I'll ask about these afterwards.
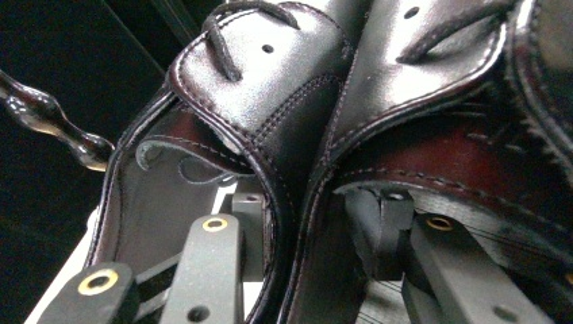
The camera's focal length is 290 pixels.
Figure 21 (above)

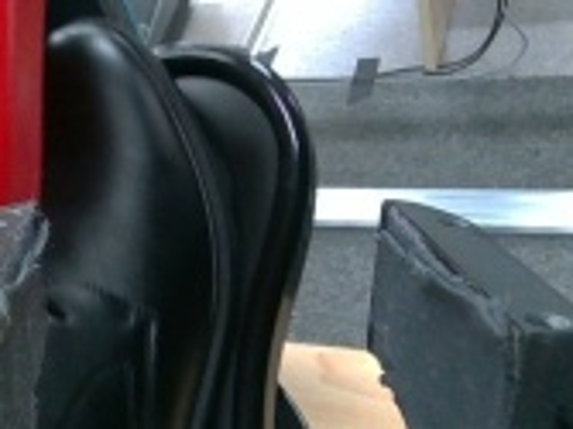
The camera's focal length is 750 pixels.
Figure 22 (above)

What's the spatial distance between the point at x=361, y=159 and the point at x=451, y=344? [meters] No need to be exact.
1.51 metres.
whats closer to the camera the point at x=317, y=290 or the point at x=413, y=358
The point at x=413, y=358.
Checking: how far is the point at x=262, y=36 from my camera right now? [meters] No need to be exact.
1.96 metres.
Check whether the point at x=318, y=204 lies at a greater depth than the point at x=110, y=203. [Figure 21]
No.
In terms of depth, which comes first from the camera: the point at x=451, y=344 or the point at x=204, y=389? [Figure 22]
The point at x=451, y=344.
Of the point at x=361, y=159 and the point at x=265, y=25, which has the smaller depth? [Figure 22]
The point at x=361, y=159.
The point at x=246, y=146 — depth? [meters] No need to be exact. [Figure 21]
0.09 metres.
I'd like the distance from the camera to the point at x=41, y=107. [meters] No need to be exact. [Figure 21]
0.12 metres.
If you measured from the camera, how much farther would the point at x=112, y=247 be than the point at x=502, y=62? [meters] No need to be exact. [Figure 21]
0.04 metres.
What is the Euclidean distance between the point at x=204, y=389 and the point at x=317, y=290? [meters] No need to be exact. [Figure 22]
1.11 metres.
